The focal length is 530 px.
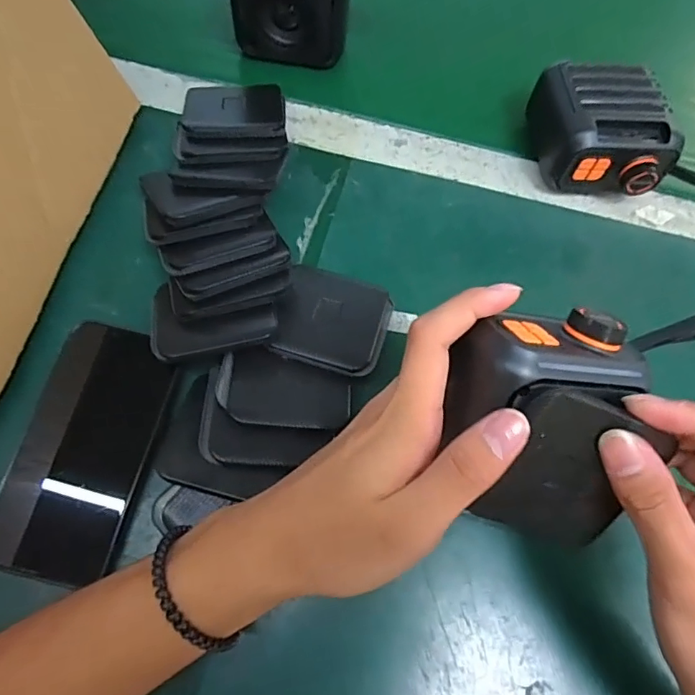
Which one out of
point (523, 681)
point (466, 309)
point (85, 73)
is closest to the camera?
point (466, 309)

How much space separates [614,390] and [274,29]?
36.9 centimetres

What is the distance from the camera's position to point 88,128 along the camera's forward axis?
35.1 centimetres

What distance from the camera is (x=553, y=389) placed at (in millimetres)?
215

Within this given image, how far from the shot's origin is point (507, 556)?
12.26 inches

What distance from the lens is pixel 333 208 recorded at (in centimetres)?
39.0

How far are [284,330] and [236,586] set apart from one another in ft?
0.50

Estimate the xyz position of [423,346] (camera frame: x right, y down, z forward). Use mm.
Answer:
(33, 0, 227)

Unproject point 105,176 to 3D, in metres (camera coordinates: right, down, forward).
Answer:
(-0.170, -0.120, 0.369)

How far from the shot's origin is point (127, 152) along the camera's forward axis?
0.39m

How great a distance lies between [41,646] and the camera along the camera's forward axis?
0.754 feet

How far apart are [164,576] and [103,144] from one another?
29.1cm

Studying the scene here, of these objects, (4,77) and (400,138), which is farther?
(400,138)

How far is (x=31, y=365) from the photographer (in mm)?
323

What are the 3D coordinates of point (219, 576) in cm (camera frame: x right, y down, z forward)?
(-5.4, 9.6, 22.0)

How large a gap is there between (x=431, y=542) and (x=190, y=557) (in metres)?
0.10

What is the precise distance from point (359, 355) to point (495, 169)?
0.653ft

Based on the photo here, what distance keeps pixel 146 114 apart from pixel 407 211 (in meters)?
0.21

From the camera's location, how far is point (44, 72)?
31.5 cm

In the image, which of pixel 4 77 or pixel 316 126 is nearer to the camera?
pixel 4 77

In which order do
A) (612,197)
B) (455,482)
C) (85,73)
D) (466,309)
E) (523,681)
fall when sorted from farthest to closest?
(612,197)
(85,73)
(523,681)
(466,309)
(455,482)

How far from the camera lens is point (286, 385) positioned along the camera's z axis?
31.6 centimetres
